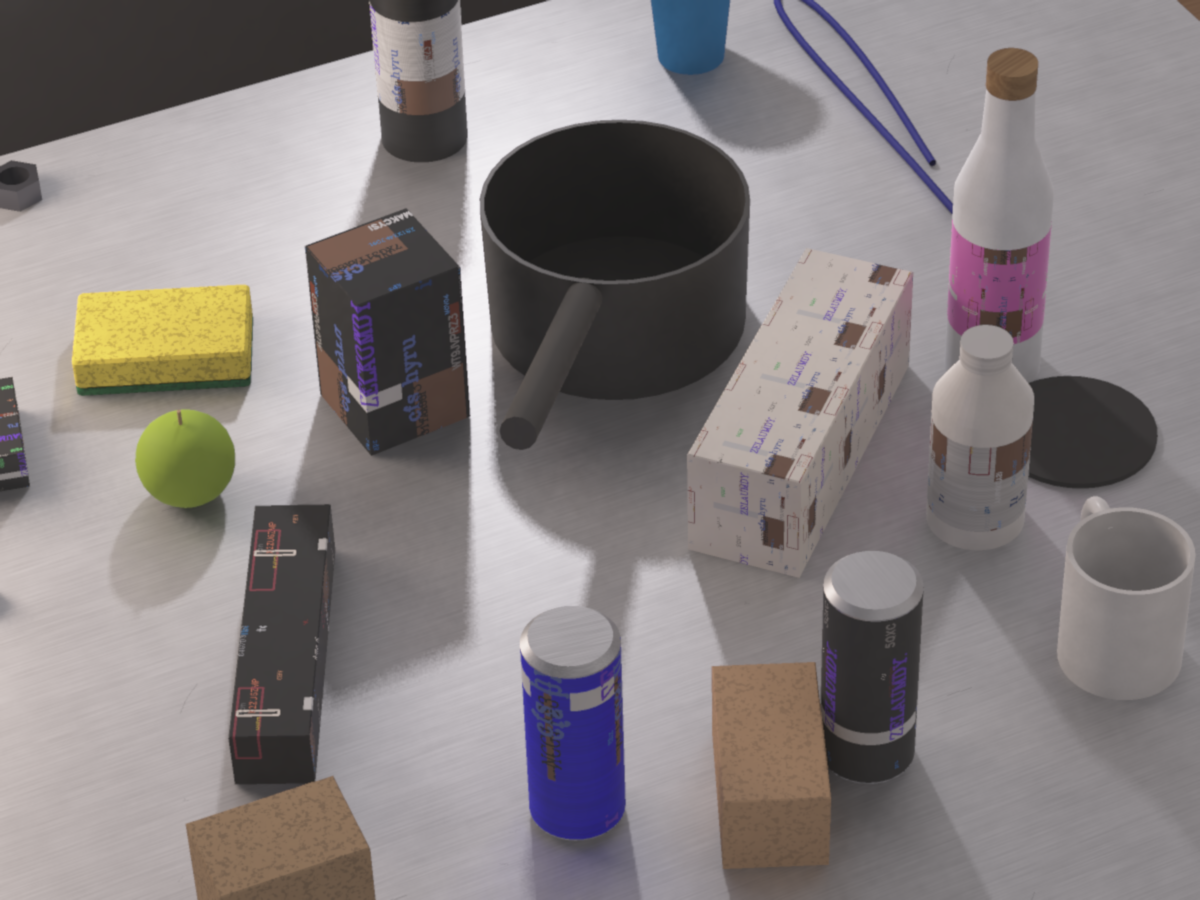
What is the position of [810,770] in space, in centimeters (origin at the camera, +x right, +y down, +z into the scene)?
(11.2, 17.1, 178.3)

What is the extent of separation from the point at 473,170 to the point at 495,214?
15.1cm

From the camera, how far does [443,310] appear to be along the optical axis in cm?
202.2

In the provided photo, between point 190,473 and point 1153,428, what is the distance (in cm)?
58.8

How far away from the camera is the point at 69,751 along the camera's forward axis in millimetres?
1881

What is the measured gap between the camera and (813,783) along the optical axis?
5.826 feet

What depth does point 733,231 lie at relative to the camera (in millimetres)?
2147

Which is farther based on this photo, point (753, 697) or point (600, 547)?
point (600, 547)

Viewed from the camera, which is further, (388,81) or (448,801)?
(388,81)

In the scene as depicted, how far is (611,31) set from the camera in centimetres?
240.1

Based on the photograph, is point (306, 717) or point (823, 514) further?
point (823, 514)

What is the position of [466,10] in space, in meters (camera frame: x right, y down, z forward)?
(-0.104, -0.342, 2.606)

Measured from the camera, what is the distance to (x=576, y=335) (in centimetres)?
198.6

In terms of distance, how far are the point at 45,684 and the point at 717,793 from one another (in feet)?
1.300

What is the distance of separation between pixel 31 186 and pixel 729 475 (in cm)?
58.8

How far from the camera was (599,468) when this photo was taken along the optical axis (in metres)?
2.049

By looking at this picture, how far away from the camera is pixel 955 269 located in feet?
6.720
